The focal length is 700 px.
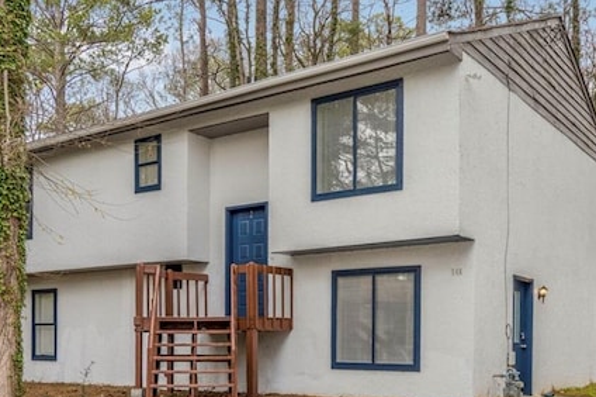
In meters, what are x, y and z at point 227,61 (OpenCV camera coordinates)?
(-2.49, -4.82, 24.74)

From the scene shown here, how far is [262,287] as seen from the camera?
10.6m

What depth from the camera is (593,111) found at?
14339mm

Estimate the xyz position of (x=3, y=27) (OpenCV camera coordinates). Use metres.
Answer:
(-3.59, -2.09, 8.66)

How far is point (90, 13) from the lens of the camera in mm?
21253

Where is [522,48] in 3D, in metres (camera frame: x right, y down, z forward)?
(3.59, -2.39, 11.12)

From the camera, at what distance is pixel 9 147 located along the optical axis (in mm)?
8574

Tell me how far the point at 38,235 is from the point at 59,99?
8.20m

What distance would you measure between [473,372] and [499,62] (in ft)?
14.9

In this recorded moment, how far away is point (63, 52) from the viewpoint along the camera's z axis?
64.6 ft

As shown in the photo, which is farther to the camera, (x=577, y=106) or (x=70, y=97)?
(x=70, y=97)

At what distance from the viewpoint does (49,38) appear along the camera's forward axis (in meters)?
17.4

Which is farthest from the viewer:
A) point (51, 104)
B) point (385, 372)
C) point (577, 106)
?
point (51, 104)

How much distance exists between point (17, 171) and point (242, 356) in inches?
188

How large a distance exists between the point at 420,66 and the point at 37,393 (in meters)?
8.14

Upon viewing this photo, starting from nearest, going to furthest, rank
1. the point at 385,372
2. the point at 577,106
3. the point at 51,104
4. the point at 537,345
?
the point at 385,372
the point at 537,345
the point at 577,106
the point at 51,104

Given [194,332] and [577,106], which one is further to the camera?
[577,106]

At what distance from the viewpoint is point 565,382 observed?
1202 cm

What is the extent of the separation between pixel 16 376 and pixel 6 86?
3499 millimetres

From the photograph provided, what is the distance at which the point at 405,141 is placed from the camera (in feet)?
30.9

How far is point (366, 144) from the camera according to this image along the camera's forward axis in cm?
985

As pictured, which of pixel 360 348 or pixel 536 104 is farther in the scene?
pixel 536 104

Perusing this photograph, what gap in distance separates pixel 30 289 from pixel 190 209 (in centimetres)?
499
